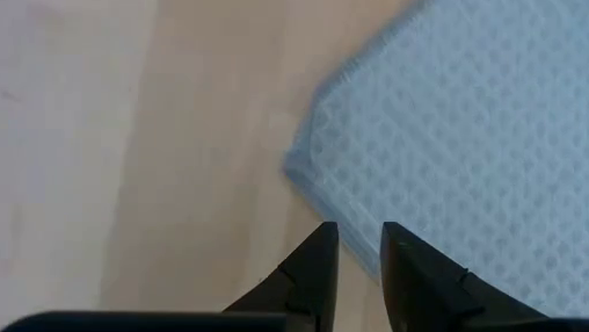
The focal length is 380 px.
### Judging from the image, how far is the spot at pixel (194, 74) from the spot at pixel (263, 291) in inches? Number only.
3.9

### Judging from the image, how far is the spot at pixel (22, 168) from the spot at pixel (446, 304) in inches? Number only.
5.7

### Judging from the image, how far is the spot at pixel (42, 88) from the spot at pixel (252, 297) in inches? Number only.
4.8

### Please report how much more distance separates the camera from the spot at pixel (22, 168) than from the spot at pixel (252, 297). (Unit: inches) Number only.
2.9

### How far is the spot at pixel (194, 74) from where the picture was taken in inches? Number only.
5.6

